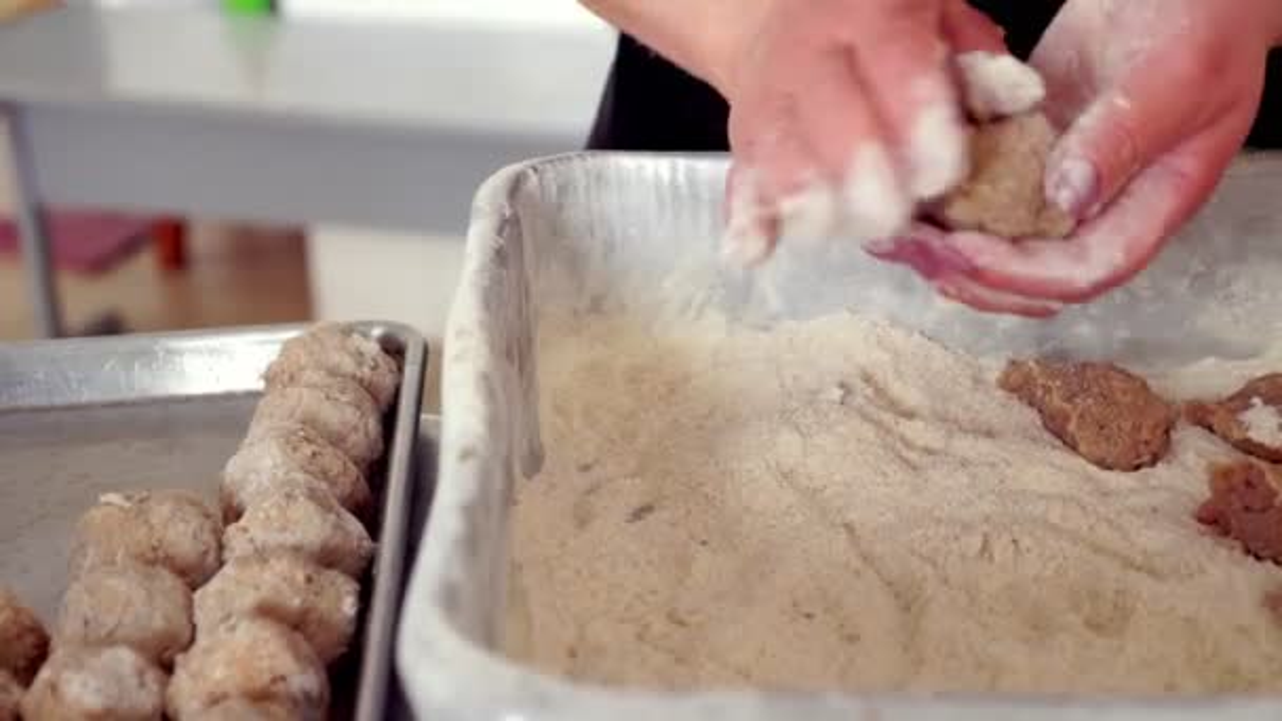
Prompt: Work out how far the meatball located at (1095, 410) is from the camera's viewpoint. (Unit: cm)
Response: 71.0 cm from the camera.

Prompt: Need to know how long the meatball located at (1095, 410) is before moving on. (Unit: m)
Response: Maybe 0.058 m.

